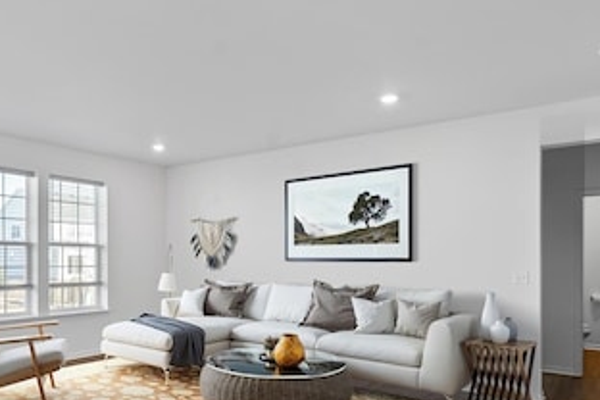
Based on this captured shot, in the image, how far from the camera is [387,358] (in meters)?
4.34

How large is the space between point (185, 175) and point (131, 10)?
14.8 ft

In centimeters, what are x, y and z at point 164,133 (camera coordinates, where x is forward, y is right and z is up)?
(560, -152, 71)

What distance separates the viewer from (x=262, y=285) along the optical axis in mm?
6194

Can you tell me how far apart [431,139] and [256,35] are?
108 inches

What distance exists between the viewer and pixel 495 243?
16.8 feet

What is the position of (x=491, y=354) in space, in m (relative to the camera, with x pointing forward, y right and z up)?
(4.34, 1.51, -1.28)

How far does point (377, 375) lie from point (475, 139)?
2.45 meters

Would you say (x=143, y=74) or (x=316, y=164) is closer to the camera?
(x=143, y=74)

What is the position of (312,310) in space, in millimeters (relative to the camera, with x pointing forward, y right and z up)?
(5323, 97, -1170)

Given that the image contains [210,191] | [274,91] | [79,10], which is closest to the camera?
[79,10]

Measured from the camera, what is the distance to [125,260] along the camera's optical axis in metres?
6.72

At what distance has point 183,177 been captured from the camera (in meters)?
7.29

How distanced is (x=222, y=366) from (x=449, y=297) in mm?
2289

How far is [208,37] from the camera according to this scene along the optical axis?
10.9 ft

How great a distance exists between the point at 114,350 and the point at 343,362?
2.55 m

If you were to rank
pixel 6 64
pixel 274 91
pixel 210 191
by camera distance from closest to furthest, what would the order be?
pixel 6 64
pixel 274 91
pixel 210 191

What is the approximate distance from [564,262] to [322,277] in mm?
2623

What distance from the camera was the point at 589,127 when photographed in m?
4.94

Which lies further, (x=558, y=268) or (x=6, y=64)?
(x=558, y=268)

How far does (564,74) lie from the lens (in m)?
4.30

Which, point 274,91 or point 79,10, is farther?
point 274,91

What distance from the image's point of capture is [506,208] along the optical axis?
510 centimetres
